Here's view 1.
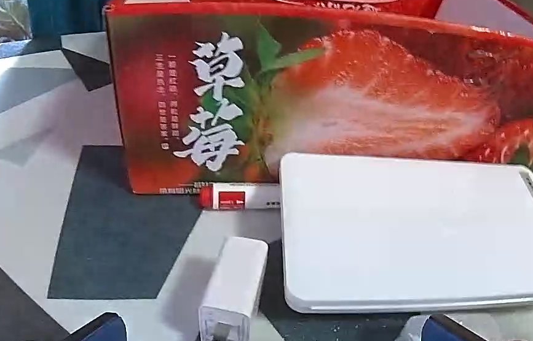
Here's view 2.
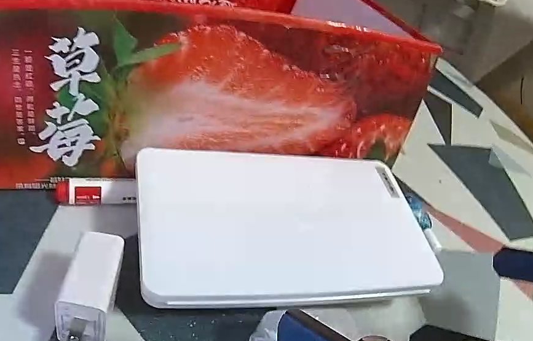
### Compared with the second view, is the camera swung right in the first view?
No

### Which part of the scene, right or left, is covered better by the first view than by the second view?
Left

